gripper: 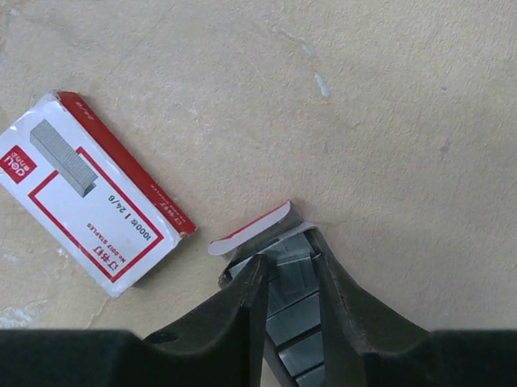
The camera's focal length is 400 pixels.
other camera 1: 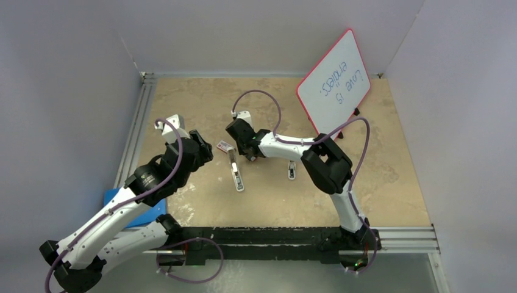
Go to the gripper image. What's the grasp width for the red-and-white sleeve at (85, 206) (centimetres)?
4.0
